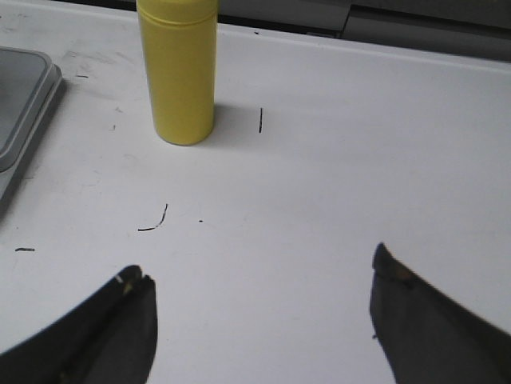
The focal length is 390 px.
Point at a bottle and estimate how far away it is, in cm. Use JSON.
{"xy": [178, 28], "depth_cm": 29.5}
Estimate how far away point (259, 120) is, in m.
0.447
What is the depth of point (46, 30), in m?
0.486
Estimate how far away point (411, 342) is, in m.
0.089
